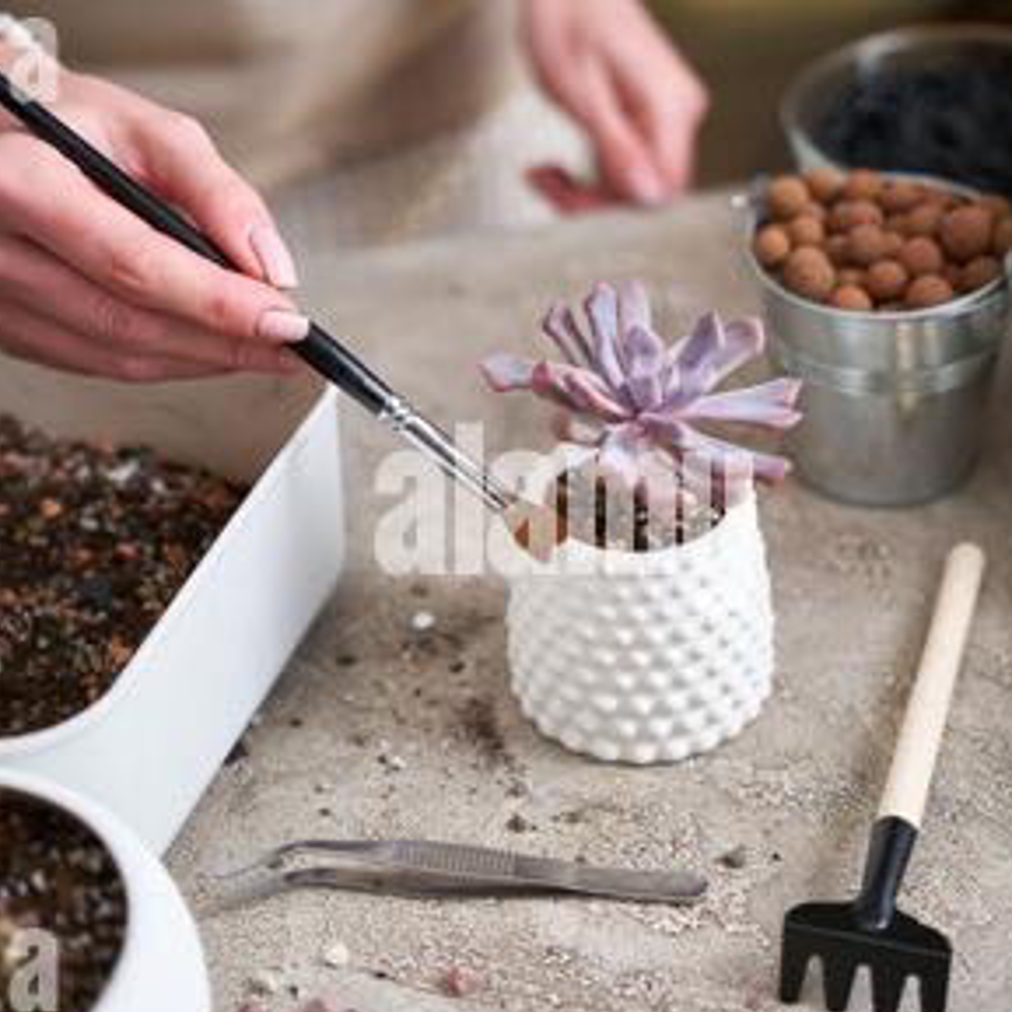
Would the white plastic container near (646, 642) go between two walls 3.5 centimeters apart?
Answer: Nope
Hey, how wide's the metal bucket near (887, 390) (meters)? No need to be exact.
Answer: 0.07 meters
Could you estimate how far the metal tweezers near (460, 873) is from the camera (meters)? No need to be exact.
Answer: 0.89 meters
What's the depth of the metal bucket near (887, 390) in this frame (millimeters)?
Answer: 1011 millimeters
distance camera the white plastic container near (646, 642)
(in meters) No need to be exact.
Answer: 0.91 meters
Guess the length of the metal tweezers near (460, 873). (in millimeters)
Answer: 138 millimeters
